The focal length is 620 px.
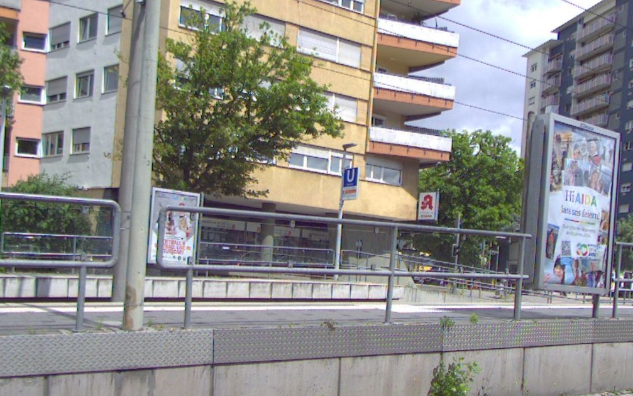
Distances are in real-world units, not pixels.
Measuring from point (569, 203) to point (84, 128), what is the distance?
92.8 feet

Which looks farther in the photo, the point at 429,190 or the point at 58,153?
the point at 429,190

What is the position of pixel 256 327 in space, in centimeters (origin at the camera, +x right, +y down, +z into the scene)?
(-48, 98, 483)

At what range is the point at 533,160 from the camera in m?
6.99

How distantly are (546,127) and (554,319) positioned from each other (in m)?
2.03

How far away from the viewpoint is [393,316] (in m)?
5.97

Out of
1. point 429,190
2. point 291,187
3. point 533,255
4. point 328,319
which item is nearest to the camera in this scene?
point 328,319

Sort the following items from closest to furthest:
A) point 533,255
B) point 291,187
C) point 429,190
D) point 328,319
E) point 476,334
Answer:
point 328,319 → point 476,334 → point 533,255 → point 291,187 → point 429,190

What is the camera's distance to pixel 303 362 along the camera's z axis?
16.5 feet

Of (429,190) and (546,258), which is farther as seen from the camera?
(429,190)

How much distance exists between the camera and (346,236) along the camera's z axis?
34162 millimetres

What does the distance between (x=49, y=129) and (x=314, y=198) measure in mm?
14627

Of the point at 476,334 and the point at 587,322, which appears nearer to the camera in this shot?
the point at 476,334

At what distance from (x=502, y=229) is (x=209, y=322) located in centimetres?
340

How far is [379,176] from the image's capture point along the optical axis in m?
34.2

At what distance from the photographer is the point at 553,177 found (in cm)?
712

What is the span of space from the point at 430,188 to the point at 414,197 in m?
1.05

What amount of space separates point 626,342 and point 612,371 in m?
0.40

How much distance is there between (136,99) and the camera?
444 cm

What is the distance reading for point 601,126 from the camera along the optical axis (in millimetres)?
7571

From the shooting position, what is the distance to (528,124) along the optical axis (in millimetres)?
7070

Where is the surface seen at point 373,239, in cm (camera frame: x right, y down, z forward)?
(319, 230, 3517)

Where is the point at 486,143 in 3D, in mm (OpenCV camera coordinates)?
(11641, -3537, 43922)
